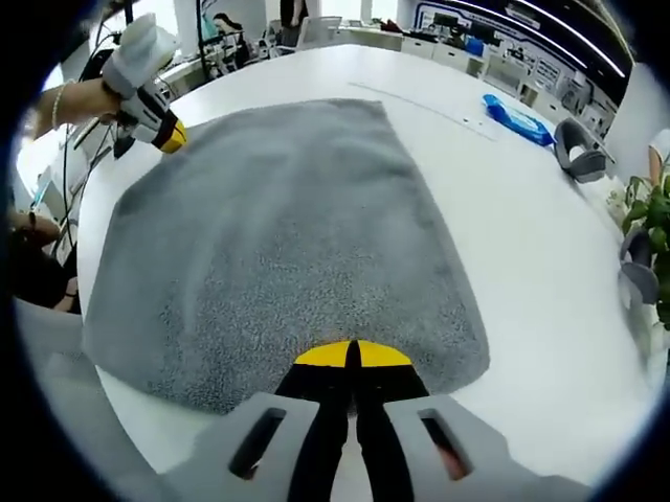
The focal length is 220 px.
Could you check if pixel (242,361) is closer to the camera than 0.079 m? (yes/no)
No

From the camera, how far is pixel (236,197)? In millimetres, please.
Maybe 172 mm.

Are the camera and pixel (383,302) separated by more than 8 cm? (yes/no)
Yes

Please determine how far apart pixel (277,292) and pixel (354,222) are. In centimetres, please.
That's roughly 7.3 cm.

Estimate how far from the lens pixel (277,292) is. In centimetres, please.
Its depth is about 12.9 cm.

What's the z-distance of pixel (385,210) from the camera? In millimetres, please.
169 mm or so.

